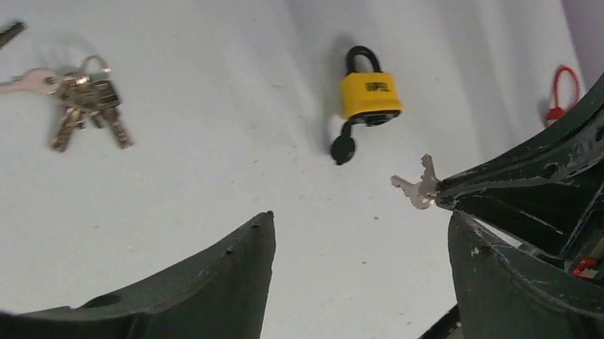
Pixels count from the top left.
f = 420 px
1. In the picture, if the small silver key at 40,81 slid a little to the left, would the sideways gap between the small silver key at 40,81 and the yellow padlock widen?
yes
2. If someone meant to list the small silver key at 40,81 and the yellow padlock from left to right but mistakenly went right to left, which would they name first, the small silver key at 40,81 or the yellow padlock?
the yellow padlock
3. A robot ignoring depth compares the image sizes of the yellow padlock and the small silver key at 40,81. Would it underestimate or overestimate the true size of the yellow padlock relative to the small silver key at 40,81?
underestimate
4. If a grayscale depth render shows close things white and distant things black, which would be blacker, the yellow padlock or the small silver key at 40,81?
the yellow padlock
